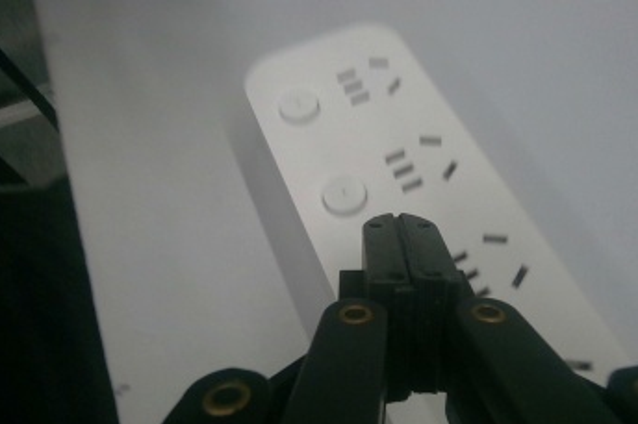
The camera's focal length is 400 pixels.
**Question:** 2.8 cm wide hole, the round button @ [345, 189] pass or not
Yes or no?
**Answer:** Yes.

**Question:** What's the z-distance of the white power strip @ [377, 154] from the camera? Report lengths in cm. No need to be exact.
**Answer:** 14

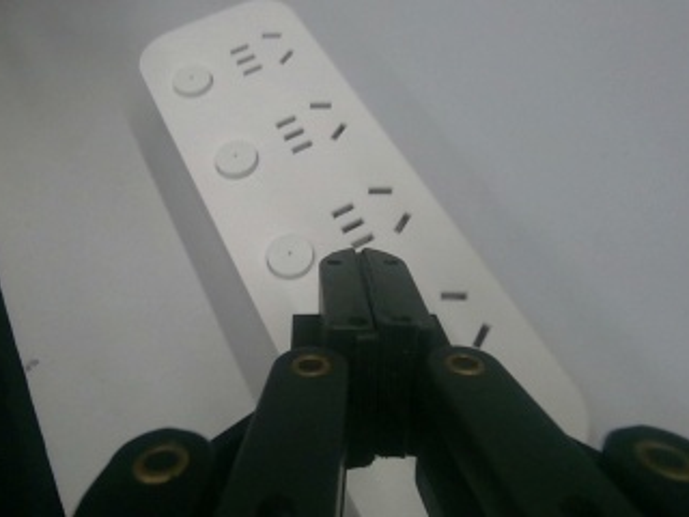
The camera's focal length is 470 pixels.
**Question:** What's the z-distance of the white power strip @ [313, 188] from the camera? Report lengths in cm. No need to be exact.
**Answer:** 16

